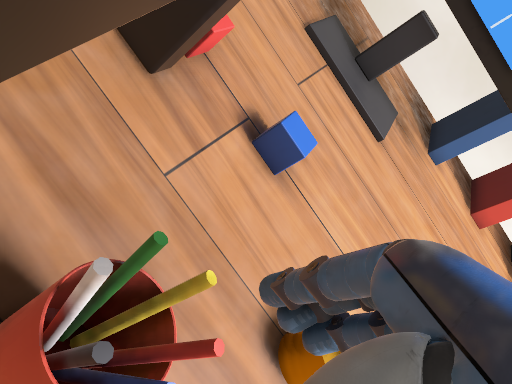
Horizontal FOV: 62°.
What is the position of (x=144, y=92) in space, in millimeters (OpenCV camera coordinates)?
(-109, -97, 419)

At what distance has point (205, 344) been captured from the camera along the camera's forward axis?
0.19m

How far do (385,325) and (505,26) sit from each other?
776 mm

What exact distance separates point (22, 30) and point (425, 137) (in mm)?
1152

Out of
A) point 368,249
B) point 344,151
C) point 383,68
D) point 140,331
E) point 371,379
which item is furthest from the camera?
point 383,68

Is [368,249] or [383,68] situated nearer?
[368,249]

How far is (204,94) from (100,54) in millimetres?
126

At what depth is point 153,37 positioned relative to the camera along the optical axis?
1.347 ft

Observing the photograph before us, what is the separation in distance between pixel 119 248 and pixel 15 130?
4.41 inches

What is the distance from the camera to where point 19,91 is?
0.32 meters

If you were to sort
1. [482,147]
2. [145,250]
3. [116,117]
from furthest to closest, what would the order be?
[482,147] > [116,117] > [145,250]

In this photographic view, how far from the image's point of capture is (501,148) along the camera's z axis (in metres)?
2.11

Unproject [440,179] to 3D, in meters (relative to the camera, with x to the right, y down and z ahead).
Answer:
(0.452, -0.031, 1.053)

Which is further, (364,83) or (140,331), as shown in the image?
(364,83)

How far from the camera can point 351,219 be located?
2.046ft

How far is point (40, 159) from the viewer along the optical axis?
311 millimetres

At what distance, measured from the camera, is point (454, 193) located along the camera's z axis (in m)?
1.09

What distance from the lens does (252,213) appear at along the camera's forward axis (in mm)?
463

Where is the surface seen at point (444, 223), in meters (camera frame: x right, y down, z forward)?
(0.409, 0.068, 0.931)

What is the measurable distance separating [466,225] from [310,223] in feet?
2.23

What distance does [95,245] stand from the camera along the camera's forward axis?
314 millimetres

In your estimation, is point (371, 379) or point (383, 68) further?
point (383, 68)

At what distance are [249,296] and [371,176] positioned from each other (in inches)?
16.35
